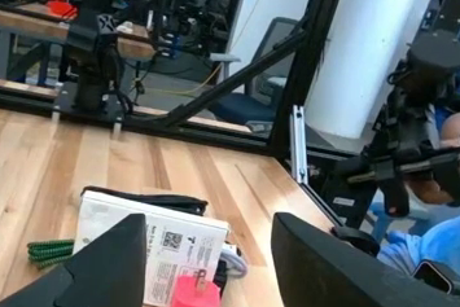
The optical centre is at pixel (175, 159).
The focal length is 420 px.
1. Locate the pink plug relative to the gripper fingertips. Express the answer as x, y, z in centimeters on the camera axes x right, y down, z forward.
[0.6, 8.6, 20.5]
